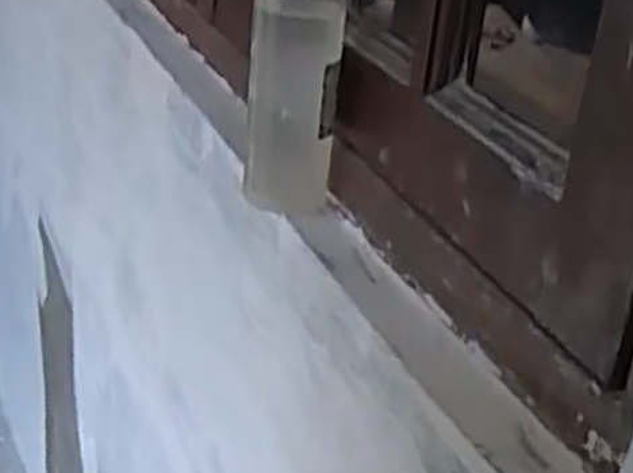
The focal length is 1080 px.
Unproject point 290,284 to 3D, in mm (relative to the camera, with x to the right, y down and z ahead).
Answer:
(-15, 27, 608)

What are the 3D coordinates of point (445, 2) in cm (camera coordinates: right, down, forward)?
(5.8, -10.6, 49.0)

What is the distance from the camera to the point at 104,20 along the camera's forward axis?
947mm

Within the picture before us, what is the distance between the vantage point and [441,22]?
19.62 inches

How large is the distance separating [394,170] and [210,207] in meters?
0.196

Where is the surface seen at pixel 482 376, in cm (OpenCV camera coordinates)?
(7.4, 6.2, 48.2)

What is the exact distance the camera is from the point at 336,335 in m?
0.555

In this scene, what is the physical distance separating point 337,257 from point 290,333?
67 mm

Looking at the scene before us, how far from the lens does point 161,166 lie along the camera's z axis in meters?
0.841

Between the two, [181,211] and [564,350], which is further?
[181,211]

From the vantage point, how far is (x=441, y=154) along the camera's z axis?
52.0 centimetres

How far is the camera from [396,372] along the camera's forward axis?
1.626ft

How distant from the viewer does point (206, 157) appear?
726mm

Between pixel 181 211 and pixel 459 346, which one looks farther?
pixel 181 211

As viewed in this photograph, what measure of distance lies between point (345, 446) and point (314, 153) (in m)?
0.159

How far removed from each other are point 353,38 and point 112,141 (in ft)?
1.472

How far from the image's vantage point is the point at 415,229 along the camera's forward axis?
1.754 ft

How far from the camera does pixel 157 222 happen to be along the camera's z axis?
0.886m

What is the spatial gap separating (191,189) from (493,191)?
325 mm

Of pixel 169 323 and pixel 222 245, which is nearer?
pixel 222 245

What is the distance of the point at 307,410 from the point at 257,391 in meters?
0.085

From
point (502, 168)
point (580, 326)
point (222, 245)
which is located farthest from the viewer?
point (222, 245)

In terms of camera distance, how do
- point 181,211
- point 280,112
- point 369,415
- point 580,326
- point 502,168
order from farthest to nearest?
point 181,211, point 280,112, point 369,415, point 502,168, point 580,326
